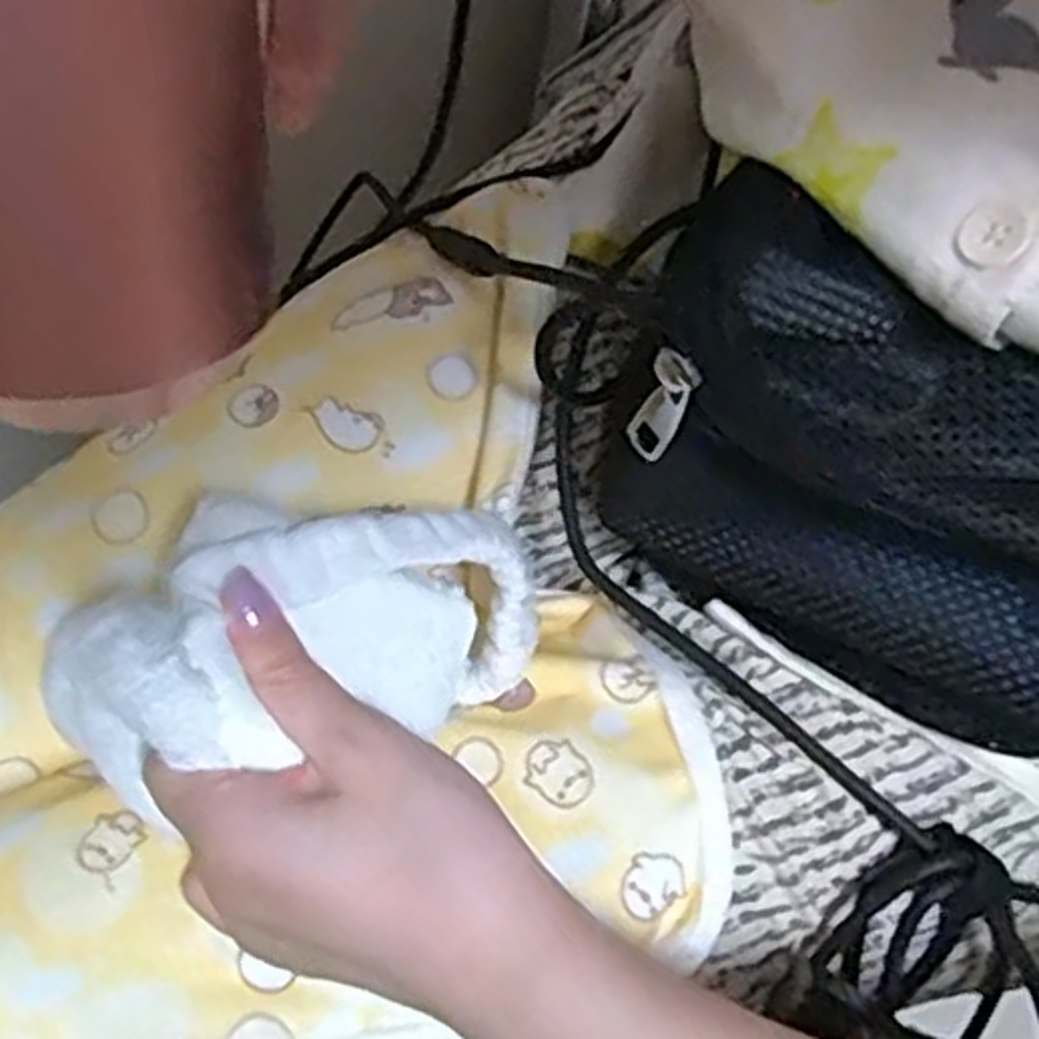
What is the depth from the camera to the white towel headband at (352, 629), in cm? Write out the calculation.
Opposite edges: (50, 720), (520, 543)
Real size across the view ≈ 13.3 cm
Size in pixels = √((520 − 50)² + (720 − 543)²) = 502 px
Focal length ≈ 1160 px
Depth = focal length × real size / size in pixels = 1160 × 13.3 / 502 = 30.7 cm
